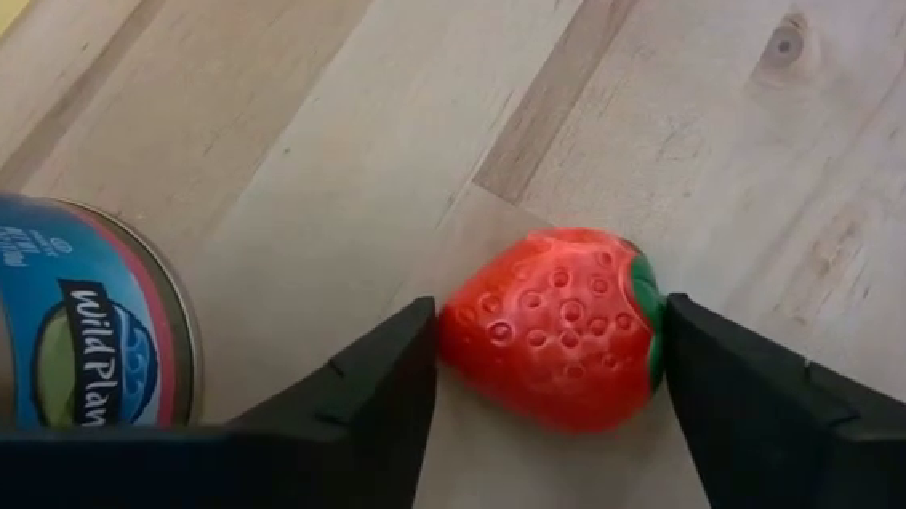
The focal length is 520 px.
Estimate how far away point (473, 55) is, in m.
0.12
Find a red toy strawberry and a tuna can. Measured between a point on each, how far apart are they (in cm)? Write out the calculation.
Red toy strawberry: at (549, 351), depth ≈ 9.4 cm
Tuna can: at (87, 325), depth ≈ 8.7 cm
Offset across the image ≈ 7.9 cm
Depth offset = 9.4 - 8.7 = 0.7 cm
Total distance = sqrt(offset across the image^2 + depth offset^2) = sqrt(7.9^2 + 0.7^2) = 7.9 cm
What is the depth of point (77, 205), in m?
0.11
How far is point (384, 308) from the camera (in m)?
0.11
